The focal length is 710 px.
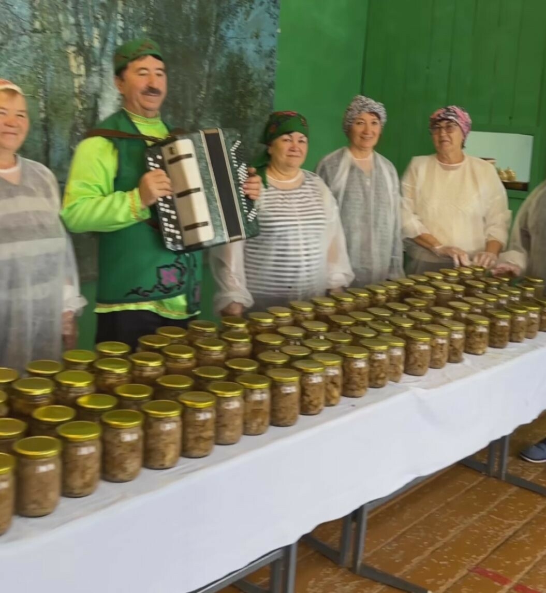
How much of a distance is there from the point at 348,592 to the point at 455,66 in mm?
3356

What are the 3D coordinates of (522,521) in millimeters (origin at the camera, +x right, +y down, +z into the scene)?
(864, 778, 2473)

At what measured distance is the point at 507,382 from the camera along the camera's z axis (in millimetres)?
2025

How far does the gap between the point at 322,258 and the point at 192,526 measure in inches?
52.7

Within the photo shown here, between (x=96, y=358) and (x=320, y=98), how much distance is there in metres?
3.43

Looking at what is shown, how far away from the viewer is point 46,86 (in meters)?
3.05

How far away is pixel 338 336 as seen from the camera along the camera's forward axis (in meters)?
1.75

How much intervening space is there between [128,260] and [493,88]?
116 inches

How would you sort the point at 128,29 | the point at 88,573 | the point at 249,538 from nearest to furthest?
1. the point at 88,573
2. the point at 249,538
3. the point at 128,29

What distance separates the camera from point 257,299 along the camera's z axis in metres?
2.38

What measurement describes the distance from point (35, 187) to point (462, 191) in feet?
5.73

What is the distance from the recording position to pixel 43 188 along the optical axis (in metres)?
1.88

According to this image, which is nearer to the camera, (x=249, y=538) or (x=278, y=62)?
(x=249, y=538)

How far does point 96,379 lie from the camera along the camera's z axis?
1380mm

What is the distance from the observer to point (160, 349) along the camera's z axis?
1562 millimetres

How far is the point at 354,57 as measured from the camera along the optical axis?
474 cm

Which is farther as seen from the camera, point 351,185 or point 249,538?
point 351,185

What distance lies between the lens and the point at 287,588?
69.5 inches

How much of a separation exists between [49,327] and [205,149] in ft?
2.10

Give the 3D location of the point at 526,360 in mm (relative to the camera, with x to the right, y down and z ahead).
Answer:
(740, 187, 2082)

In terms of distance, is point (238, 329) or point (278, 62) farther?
point (278, 62)

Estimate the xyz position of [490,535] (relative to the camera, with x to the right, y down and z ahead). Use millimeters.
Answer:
(719, 789, 2355)

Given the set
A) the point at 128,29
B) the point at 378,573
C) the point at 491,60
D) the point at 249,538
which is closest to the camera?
the point at 249,538
